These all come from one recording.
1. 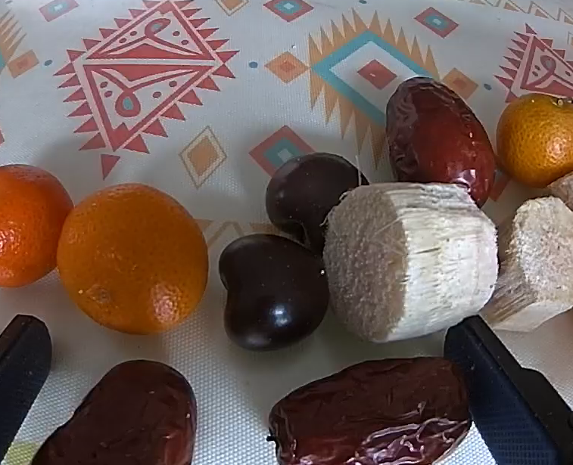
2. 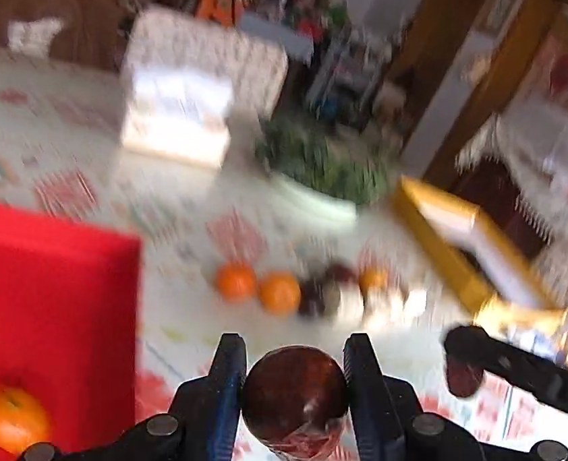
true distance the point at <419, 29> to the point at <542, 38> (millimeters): 1389
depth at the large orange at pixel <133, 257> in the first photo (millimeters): 92
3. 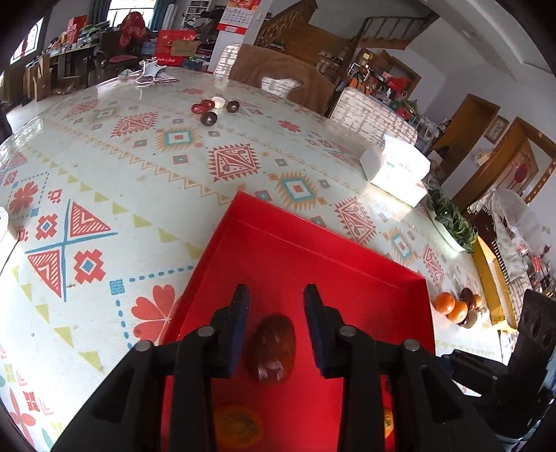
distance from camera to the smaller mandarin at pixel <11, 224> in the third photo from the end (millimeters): 99
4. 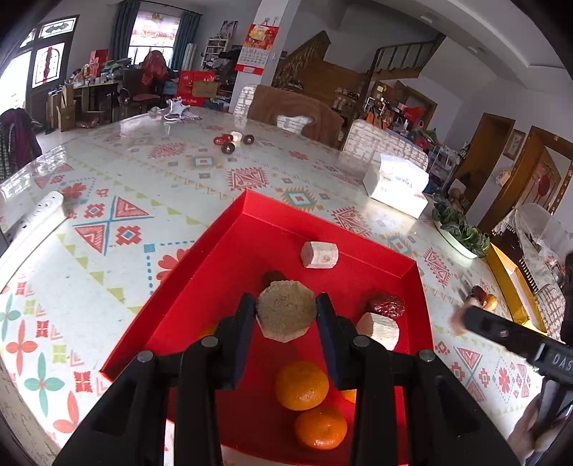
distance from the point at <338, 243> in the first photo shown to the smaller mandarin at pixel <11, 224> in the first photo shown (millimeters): 78
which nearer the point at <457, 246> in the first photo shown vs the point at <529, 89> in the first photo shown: point at <457, 246> in the first photo shown
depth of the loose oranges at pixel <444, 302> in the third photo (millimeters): 221
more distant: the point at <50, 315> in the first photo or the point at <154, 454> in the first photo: point at <50, 315> in the first photo
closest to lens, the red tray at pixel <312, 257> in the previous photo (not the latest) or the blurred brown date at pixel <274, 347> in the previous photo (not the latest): blurred brown date
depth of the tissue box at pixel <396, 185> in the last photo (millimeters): 407
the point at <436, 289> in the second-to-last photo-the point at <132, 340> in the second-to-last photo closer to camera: point at <132, 340> in the second-to-last photo
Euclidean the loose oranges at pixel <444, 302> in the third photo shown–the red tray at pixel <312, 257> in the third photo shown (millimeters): 214
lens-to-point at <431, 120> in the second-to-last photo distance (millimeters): 3027
